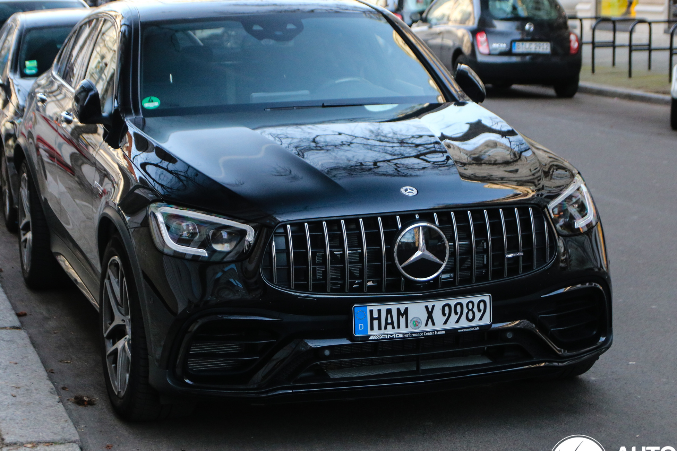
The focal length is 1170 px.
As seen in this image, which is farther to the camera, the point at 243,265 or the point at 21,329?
the point at 21,329

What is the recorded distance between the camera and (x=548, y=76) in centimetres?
1677

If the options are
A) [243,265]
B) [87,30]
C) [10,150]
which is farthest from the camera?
[10,150]

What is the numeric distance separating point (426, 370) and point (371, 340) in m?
0.26

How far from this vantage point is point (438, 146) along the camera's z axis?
4.63 m

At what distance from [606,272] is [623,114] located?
10.9 meters

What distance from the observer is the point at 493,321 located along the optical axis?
416 centimetres

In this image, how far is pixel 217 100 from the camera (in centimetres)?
522

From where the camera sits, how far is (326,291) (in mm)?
4008

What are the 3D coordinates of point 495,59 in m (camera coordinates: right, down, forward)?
(2.23, -2.36, 16.62)

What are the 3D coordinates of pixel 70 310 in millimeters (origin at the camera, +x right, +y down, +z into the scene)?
(-1420, 453, 6202)

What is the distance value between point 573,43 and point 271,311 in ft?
44.8

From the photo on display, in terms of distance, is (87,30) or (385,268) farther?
(87,30)

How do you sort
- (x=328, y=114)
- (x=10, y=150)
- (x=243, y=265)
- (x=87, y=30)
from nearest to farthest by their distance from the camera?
1. (x=243, y=265)
2. (x=328, y=114)
3. (x=87, y=30)
4. (x=10, y=150)

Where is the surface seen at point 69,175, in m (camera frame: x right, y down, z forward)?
(-1.25, -0.23, 5.43)

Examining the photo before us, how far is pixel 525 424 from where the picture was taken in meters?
4.47

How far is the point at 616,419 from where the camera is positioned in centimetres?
449

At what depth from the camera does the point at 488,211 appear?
165 inches

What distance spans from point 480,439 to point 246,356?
95 centimetres

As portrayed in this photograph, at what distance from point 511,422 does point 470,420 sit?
0.16 m

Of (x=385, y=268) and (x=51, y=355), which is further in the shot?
(x=51, y=355)

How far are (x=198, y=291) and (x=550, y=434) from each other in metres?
1.43

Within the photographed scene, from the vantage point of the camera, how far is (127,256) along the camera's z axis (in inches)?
169
